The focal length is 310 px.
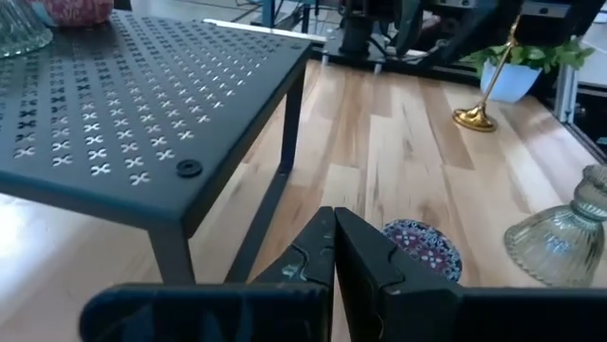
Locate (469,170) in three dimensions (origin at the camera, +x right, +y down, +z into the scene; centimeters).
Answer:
(20.0, -0.5, 37.3)

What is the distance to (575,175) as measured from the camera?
386 mm

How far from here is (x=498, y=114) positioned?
51.1 cm

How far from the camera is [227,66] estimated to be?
204 millimetres

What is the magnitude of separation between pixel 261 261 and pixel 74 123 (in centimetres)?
16.0

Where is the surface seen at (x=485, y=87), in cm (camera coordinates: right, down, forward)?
(32.8, -15.9, 55.8)

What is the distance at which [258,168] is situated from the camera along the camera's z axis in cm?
34.0

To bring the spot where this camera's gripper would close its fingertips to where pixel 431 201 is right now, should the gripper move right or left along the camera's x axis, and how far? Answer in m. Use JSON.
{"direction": "right", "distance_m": 0.122}

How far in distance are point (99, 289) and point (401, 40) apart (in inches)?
12.26

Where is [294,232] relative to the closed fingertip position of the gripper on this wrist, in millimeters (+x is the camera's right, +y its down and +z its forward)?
(-20, 32, 165)

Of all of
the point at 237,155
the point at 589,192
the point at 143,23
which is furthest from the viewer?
the point at 143,23

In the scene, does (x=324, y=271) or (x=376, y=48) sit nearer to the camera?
(x=324, y=271)

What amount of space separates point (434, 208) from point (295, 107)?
0.17 meters

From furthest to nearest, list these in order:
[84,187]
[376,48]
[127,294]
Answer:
[376,48]
[84,187]
[127,294]

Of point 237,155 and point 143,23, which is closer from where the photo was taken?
point 237,155

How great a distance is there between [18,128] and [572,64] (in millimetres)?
644

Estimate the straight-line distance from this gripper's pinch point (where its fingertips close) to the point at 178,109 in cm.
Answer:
10.0

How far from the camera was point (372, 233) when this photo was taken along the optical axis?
82 millimetres

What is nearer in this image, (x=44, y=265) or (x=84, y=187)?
(x=84, y=187)

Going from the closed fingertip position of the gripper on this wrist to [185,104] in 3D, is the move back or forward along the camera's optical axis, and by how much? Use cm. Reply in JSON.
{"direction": "forward", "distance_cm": 4.9}

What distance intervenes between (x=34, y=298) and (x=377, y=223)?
268 millimetres

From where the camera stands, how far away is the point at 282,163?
34.3 cm

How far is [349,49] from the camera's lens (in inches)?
24.44

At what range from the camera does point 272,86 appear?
7.20 inches

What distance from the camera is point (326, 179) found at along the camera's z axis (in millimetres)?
337

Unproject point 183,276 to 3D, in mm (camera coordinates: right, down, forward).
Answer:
(-49, 41, 123)

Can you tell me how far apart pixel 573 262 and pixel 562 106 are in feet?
1.32
